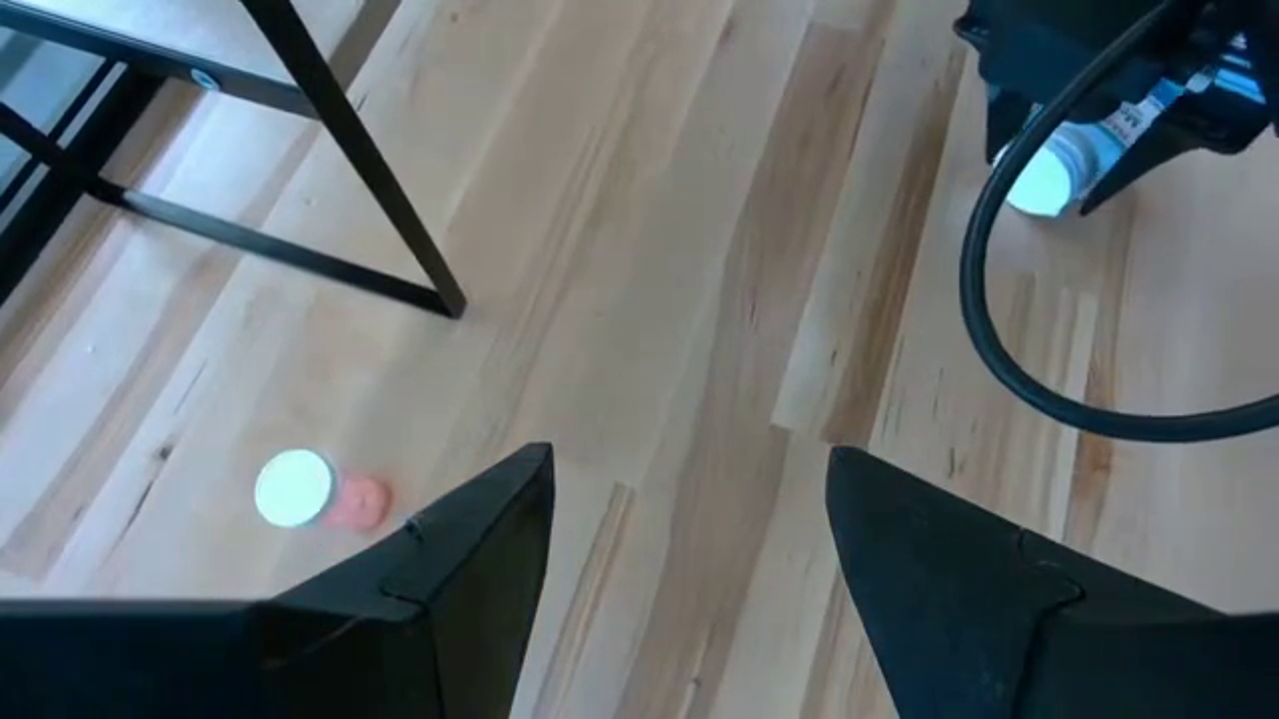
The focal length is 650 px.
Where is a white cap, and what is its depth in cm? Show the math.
Pixel: (294, 490)
Edge pixels: (256, 488), (334, 488)
Size in the image = 334 − 256 = 78 px
True size ≈ 2.7 cm
Distance from the camera = focal length × true size ÷ size in the image = 650 × 2.7 ÷ 78 = 22.5 cm
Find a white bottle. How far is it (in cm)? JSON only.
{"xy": [1086, 148], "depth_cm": 26.8}
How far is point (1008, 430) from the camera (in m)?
0.290
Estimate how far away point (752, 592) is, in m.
0.270
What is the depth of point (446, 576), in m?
0.063
